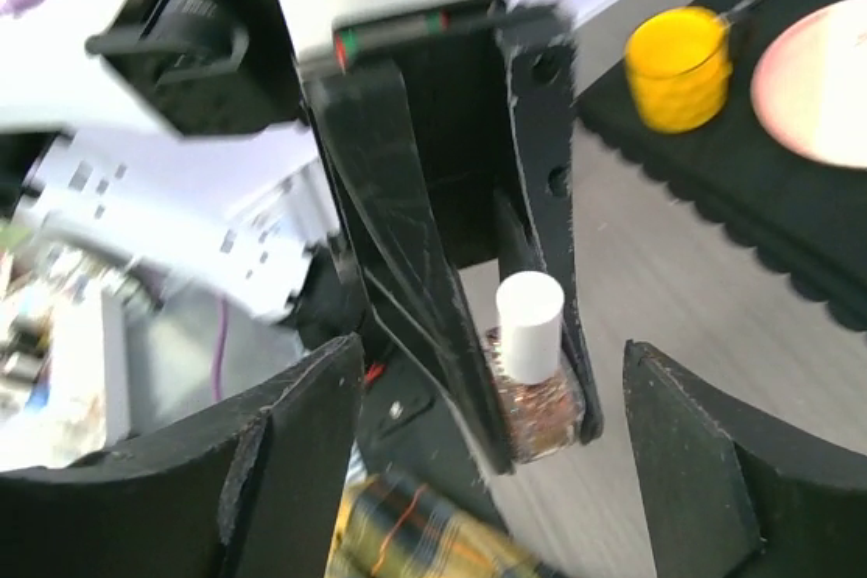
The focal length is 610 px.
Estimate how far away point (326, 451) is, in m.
0.12
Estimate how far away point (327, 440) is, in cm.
11.8
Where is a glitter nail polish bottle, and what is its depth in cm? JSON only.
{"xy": [537, 385], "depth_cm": 16.6}
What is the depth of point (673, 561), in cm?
10.2
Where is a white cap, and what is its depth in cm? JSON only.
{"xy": [531, 296], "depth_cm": 14.5}
